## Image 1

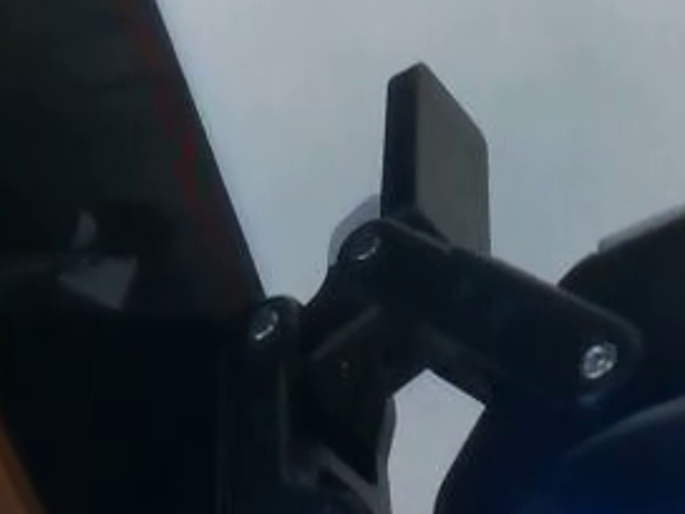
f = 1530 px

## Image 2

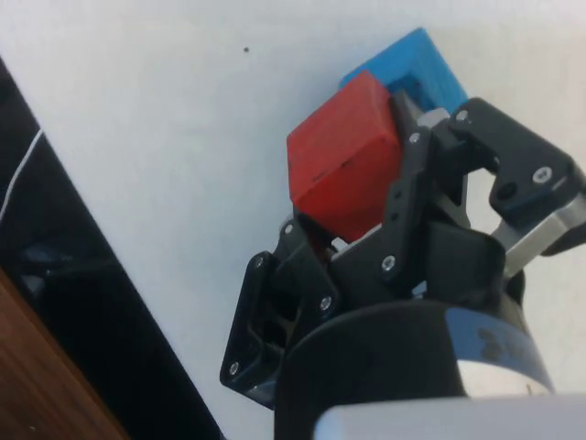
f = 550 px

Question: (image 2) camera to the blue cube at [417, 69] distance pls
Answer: 25 cm

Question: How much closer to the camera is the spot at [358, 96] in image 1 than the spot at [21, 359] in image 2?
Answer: 19 cm

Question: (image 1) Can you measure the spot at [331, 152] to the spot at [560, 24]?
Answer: 11 cm

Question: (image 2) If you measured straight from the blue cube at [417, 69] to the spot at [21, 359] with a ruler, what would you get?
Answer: 66 cm

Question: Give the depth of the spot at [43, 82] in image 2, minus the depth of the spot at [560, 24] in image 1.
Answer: -12 cm

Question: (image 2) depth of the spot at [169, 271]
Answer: 46 cm

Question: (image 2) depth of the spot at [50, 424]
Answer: 83 cm

